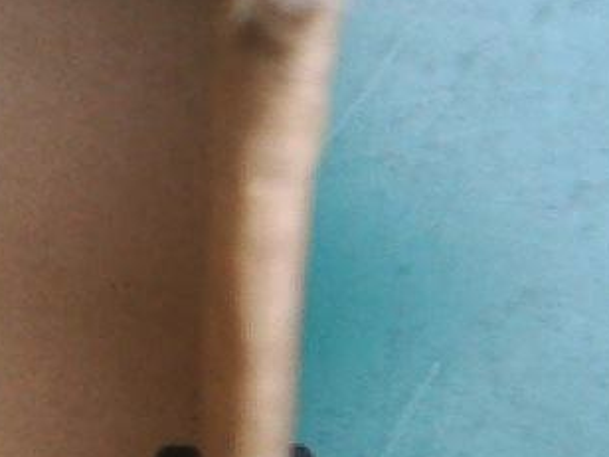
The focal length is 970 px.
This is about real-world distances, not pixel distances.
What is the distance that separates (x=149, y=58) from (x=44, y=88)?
0.02m

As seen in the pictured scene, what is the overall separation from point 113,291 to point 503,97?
0.234 feet

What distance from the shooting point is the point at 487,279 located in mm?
169

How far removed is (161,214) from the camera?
0.520 ft

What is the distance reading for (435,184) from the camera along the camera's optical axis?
0.543ft

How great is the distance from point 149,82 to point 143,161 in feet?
0.04

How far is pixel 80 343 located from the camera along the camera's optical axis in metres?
0.16

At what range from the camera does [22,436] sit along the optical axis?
0.17 metres

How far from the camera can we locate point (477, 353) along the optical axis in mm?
172

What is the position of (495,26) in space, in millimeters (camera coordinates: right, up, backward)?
(30, 32, -161)

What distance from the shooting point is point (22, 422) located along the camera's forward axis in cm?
16.4

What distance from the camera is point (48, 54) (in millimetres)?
154

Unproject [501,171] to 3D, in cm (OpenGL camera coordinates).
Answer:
(3.2, 0.9, -16.6)

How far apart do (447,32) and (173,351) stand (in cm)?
6.9

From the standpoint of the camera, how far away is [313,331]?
0.557 ft

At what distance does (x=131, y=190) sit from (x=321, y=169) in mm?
32

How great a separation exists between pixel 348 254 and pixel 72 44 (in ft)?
0.19

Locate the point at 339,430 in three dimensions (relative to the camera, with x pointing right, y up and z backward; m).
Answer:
(0.006, -0.036, -0.174)
